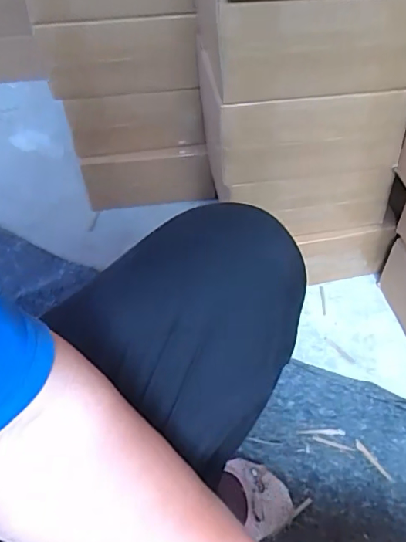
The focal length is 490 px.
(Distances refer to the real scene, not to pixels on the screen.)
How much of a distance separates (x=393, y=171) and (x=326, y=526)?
479 millimetres

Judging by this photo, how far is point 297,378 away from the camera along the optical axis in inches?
29.76

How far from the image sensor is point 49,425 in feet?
0.885

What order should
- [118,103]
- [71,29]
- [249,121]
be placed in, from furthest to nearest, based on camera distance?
[118,103] > [71,29] > [249,121]

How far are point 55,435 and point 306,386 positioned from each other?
0.537 m

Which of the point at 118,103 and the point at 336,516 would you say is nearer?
the point at 336,516

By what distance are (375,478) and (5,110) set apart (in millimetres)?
1124

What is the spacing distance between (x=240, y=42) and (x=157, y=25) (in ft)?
0.773

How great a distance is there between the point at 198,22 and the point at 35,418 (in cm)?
62.7

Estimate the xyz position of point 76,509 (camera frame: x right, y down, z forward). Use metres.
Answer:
(-0.067, 0.126, 0.281)

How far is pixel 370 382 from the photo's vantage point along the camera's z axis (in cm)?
75.7

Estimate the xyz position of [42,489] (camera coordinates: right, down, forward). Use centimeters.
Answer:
(-8.2, 11.2, 27.4)

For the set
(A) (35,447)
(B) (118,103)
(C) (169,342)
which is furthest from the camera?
(B) (118,103)

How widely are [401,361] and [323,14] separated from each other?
0.539 metres

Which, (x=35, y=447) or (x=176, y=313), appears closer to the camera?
(x=35, y=447)

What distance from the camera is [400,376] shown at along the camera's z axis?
75.7cm

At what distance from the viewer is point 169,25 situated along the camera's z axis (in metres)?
0.700

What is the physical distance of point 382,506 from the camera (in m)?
0.646

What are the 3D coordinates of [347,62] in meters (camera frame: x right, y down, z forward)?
(0.167, -0.240, 0.532)

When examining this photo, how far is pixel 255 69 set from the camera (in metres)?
0.539

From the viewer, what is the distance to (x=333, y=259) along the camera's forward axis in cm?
81.4

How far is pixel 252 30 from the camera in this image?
0.503m

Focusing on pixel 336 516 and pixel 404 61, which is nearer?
pixel 404 61
